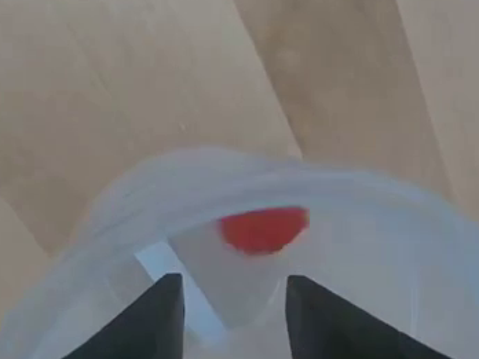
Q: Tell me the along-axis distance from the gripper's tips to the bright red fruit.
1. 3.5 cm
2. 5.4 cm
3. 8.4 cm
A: 2
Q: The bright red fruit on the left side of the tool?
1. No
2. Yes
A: 1
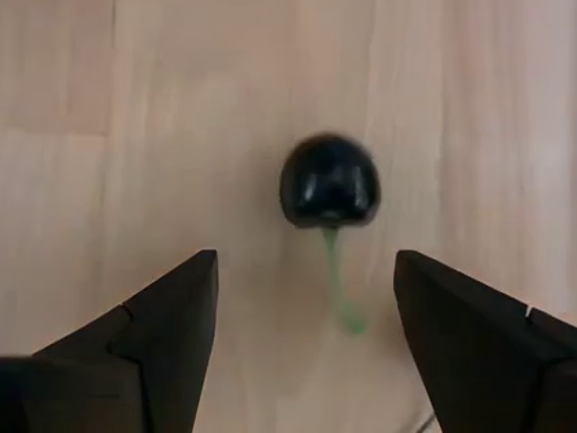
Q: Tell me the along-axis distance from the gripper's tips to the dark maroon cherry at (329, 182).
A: 0.6 cm
